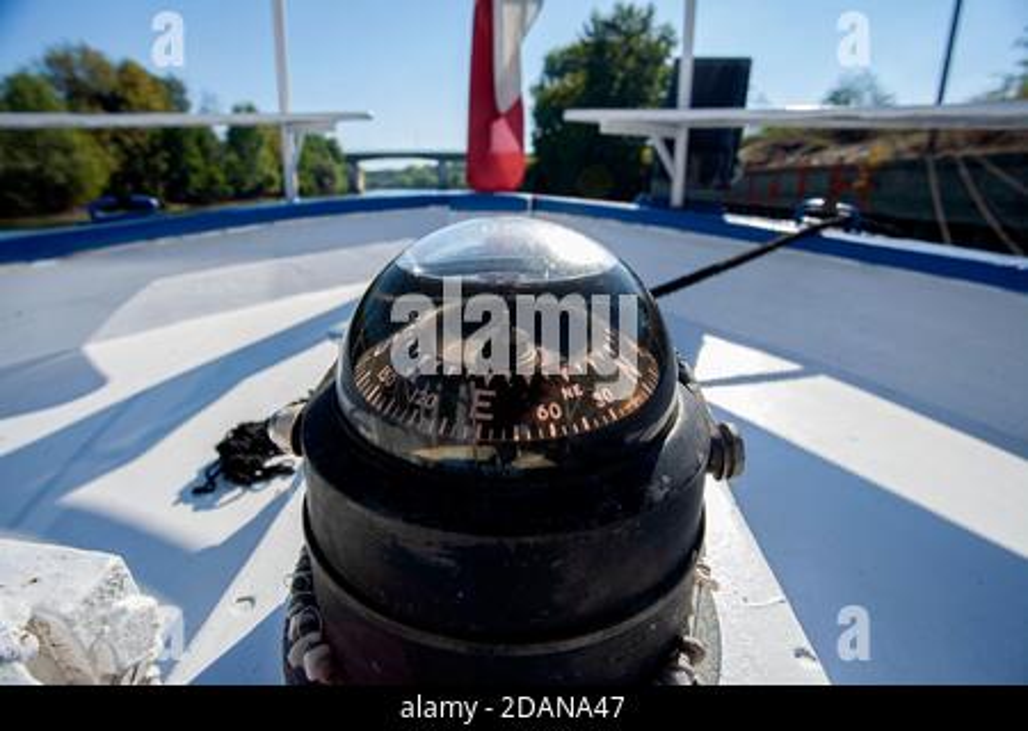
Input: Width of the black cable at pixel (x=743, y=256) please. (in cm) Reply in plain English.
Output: A grasp on the black cable at pixel (x=743, y=256) requires a jaw opening of about 1.7 centimeters.
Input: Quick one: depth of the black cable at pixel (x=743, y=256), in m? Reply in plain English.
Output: The camera is separated from the black cable at pixel (x=743, y=256) by 1.823 meters.
